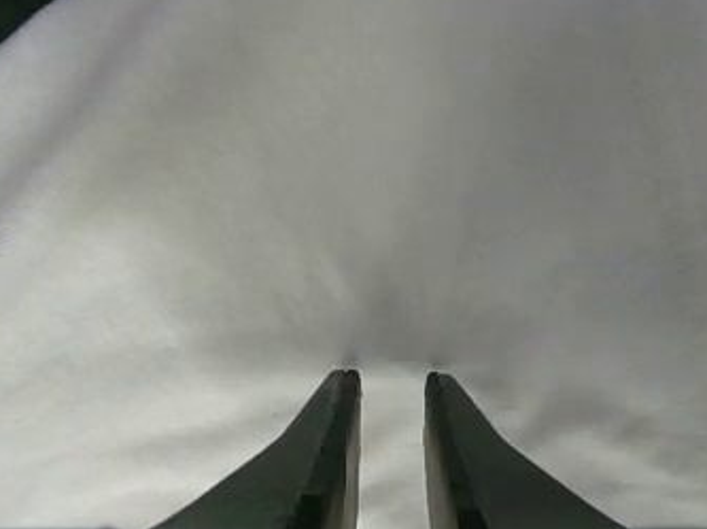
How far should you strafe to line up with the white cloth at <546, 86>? right by 25 mm
